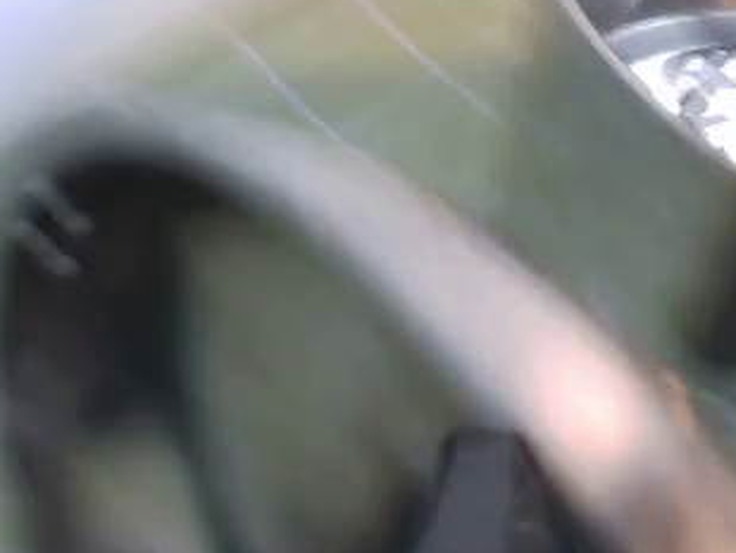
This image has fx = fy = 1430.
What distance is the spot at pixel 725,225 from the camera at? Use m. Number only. 0.334
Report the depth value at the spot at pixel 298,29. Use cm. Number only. 52.3
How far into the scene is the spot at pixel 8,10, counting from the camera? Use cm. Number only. 45.6
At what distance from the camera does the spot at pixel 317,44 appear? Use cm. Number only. 52.0
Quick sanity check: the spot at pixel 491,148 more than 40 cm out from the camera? yes
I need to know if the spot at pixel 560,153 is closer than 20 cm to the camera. no
